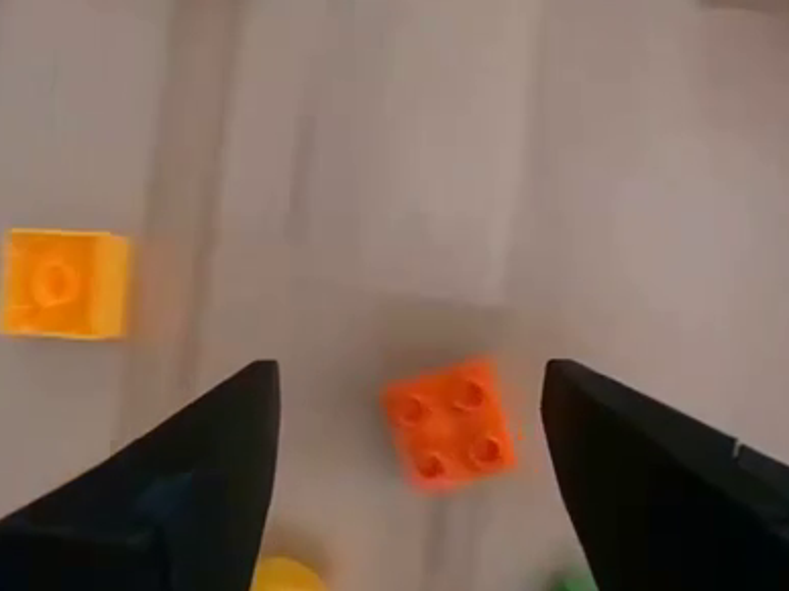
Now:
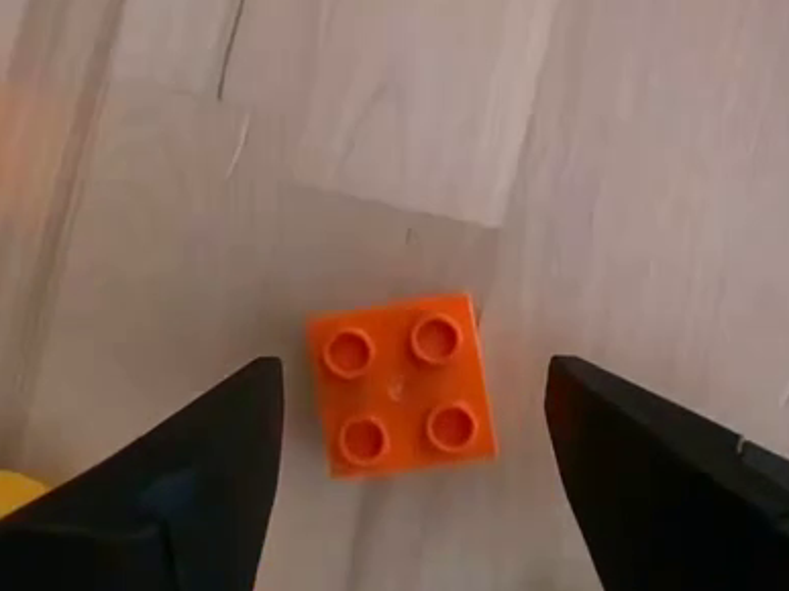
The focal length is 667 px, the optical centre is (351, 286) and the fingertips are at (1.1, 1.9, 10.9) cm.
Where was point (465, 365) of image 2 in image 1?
[490, 410]
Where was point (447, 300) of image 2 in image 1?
[472, 368]
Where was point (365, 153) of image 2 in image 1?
[401, 262]
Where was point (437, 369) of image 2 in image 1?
[471, 415]
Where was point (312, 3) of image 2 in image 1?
[351, 156]
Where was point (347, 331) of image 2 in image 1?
[407, 395]
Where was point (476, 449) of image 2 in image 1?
[504, 465]
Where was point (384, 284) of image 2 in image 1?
[425, 356]
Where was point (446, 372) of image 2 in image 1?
[477, 416]
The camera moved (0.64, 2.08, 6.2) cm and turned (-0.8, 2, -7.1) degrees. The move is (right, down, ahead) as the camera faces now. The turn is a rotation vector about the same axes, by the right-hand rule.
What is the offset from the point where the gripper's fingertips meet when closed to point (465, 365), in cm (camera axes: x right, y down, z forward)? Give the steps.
In image 1: (490, 410)
Lens distortion: small
Corrected for the turn = (490, 410) rotated by (0.8, -2, 7.1) degrees = (450, 414)
Disparity in y = 414 − 365 = 49 px
Pixels from centre = 414 − 286 = 128 px
Depth = (focal length × move down − pixels from centre × move ahead) / disparity = (667 × 2.08 − 128 × 6.2) / 49 = (1387.36 − 793.6) / 49 = 593.76 / 49 = 12.1 cm
Right of the camera = (x − centre x) × depth / focal length = (465 − 351) × 12.1 / 667 = 2.1 cm
Down from the camera = (y − centre y) × depth / focal length = (365 − 286) × 12.1 / 667 = 1.4 cm
From the fingertips = (right, down, depth) − fingertips = (2.1, 1.4, 12.1) − (1.1, 1.9, 10.9) = (1.0, -0.5, 1.2) cm
Would closing now pinch that exact spot? maybe
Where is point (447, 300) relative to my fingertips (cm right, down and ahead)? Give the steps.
In image 1: (472, 368)
Lens distortion: small
Corrected for the turn = (472, 368) rotated by (0.8, -2, 7.1) degrees = (438, 371)
Disparity in y = 371 − 300 = 71 px
Pixels from centre = 371 − 286 = 85 px
Depth = (focal length × move down − pixels from centre × move ahead) / disparity = (667 × 2.08 − 85 × 6.2) / 71 = (1387.36 − 527) / 71 = 860.36 / 71 = 12.1 cm
Right of the camera = (x − centre x) × depth / focal length = (447 − 351) × 12.1 / 667 = 1.7 cm
Down from the camera = (y − centre y) × depth / focal length = (300 − 286) × 12.1 / 667 = 0.3 cm
From the fingertips = (right, down, depth) − fingertips = (1.7, 0.3, 12.1) − (1.1, 1.9, 10.9) = (0.6, -1.6, 1.2) cm
Would closing now pinch that exact spot? no
